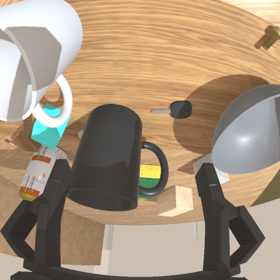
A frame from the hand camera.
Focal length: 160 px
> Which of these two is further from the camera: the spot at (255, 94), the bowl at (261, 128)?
The bowl at (261, 128)
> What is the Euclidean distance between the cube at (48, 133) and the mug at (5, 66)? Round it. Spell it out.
Ten centimetres
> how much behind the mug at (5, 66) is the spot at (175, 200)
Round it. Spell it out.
Twenty-four centimetres
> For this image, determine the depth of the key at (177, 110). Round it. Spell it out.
Nineteen centimetres
